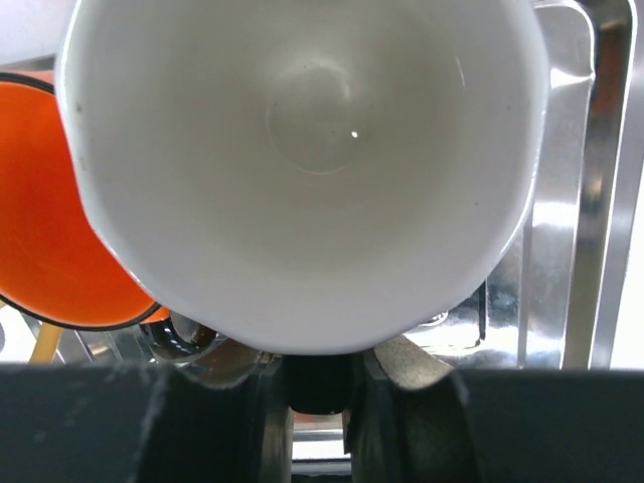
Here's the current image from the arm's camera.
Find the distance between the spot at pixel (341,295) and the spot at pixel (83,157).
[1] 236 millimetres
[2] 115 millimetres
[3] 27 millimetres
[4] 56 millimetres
4
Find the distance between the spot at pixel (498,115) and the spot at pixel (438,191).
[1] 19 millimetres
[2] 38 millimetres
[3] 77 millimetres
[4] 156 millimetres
1
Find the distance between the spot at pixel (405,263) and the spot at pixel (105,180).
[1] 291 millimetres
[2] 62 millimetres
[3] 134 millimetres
2
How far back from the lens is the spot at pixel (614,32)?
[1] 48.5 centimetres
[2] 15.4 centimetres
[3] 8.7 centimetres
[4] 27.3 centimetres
2
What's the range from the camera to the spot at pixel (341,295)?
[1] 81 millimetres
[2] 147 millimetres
1
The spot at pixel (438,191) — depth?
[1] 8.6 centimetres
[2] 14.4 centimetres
1
